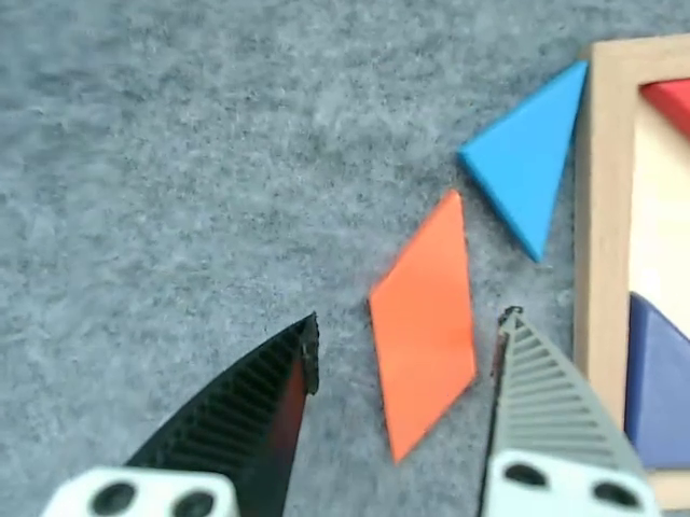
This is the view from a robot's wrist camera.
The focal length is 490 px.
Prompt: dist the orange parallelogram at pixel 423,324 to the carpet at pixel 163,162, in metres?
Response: 0.08 m.

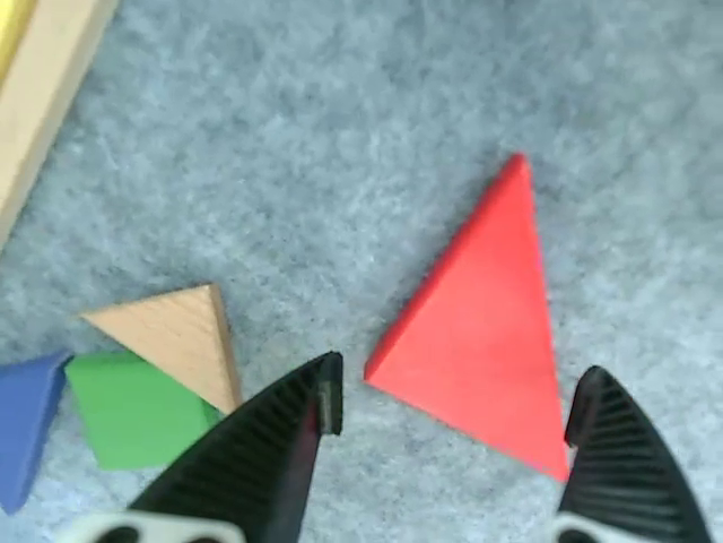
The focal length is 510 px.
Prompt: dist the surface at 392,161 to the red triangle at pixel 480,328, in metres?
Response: 0.05 m.

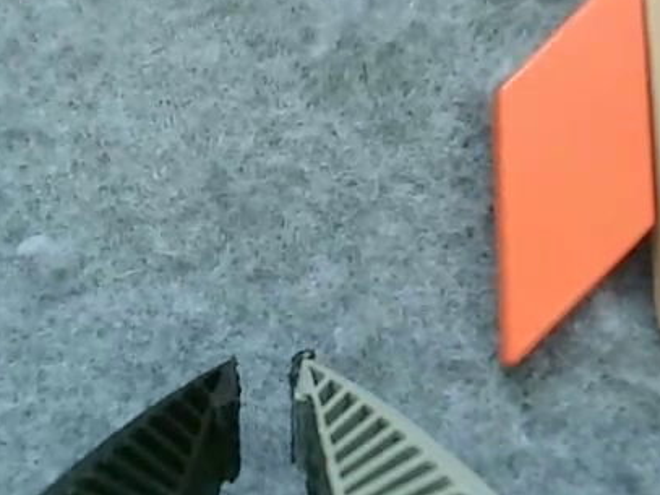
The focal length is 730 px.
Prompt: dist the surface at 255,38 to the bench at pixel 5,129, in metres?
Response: 0.06 m.

